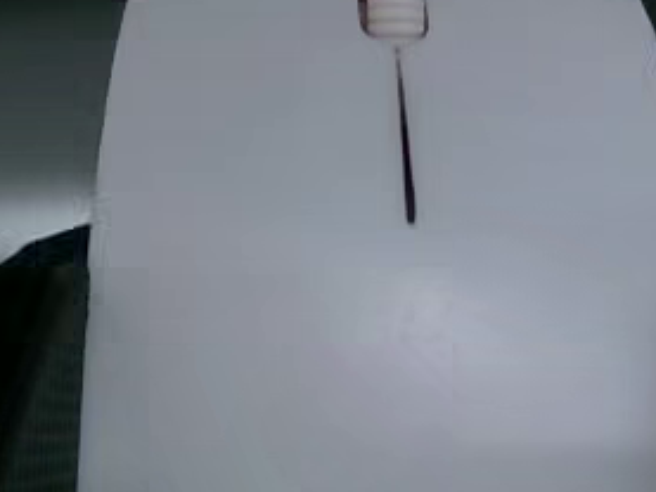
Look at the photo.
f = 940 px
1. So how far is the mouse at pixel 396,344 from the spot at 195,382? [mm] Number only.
17
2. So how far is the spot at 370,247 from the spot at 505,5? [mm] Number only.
31
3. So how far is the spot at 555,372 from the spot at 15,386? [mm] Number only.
43
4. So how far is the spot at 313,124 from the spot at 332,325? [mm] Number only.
20
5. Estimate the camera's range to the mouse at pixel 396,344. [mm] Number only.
80
